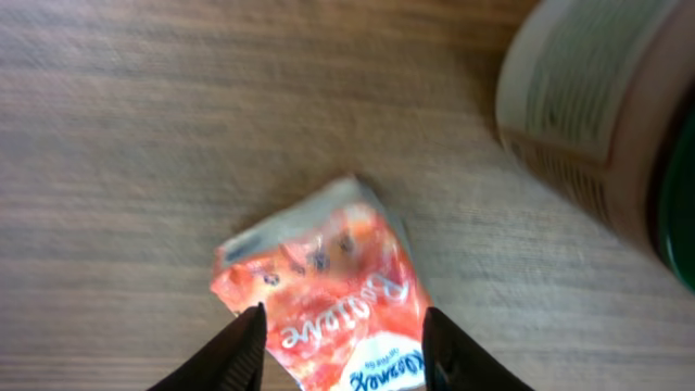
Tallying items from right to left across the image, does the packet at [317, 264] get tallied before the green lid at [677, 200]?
No.

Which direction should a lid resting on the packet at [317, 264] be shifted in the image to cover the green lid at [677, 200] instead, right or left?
Right.

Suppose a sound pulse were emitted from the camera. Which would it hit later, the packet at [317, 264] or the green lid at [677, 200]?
The packet.

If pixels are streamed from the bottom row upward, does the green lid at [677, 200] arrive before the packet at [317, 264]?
No.

